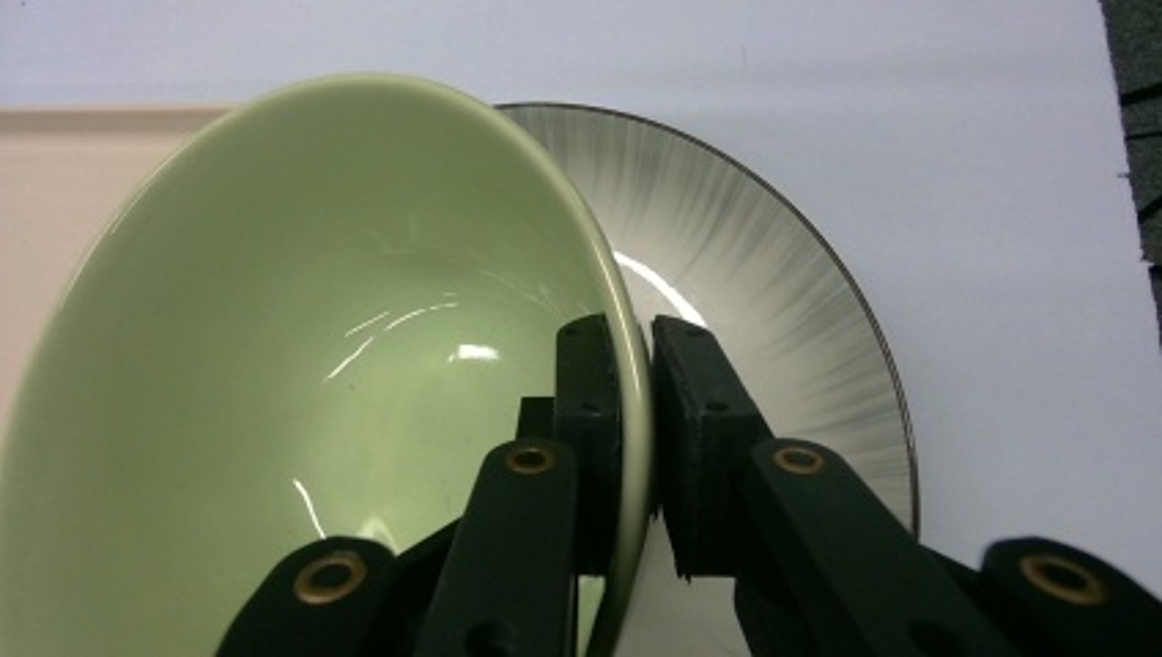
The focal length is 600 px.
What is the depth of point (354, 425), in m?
0.145
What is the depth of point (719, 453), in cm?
7.1
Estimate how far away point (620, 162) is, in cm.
15.2
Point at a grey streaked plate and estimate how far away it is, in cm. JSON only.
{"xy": [727, 261], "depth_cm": 14.7}
